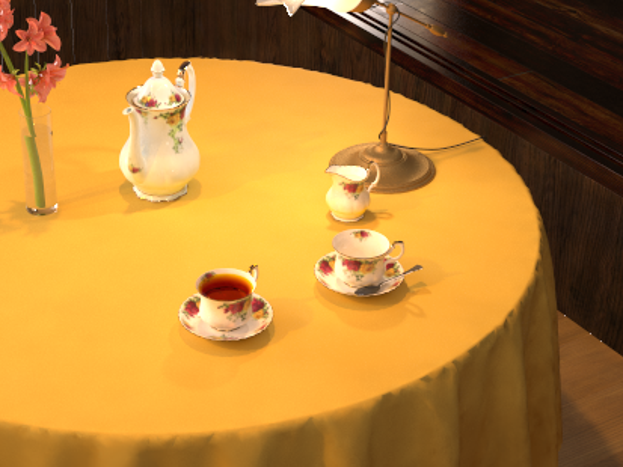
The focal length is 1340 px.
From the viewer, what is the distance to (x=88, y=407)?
6.05ft

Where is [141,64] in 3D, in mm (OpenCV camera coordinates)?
(-372, -370, 2885)

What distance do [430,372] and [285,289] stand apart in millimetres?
297

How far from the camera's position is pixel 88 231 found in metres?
2.26

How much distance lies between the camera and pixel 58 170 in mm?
2443

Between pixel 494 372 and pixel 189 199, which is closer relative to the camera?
pixel 494 372

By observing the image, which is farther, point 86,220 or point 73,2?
point 73,2

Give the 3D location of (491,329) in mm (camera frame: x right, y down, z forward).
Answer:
(269, 144, 2045)

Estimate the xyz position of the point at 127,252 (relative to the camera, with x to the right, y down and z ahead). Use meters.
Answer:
(-0.31, 0.03, 2.20)

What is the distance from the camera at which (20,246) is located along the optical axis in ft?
7.25

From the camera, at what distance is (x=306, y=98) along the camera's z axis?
2750 millimetres

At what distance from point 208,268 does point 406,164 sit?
1.59ft

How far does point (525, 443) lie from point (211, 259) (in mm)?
578

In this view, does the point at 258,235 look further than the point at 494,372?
Yes

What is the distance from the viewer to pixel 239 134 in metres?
2.60

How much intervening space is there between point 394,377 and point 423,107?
3.04 ft

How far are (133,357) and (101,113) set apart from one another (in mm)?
843

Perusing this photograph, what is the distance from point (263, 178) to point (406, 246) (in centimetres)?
34

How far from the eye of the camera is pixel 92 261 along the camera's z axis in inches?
85.6

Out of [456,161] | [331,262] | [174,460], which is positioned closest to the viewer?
[174,460]

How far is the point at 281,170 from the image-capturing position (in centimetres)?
247

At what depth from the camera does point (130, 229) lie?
227cm

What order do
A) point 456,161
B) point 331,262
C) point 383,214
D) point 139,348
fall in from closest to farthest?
point 139,348
point 331,262
point 383,214
point 456,161
